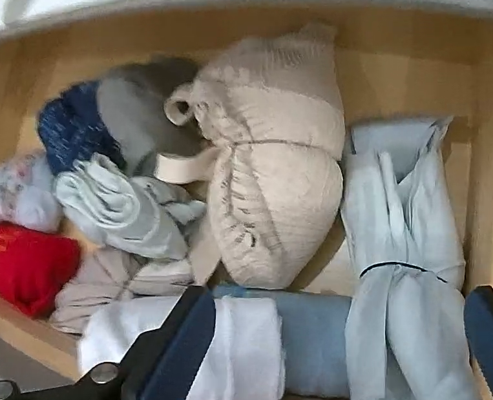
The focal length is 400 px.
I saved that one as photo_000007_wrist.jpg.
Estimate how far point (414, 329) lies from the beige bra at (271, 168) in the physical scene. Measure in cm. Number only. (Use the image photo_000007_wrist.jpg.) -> 9.9
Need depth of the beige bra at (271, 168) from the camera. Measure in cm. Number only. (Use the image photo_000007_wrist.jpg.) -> 19.1
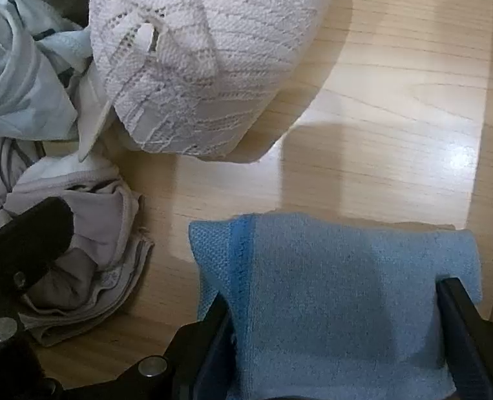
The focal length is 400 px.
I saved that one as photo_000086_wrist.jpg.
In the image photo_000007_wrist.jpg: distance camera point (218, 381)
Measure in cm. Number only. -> 16.1
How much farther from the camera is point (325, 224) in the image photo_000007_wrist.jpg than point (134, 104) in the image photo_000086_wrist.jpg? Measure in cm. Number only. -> 10.7
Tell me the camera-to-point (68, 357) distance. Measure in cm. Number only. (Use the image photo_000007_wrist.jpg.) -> 20.6
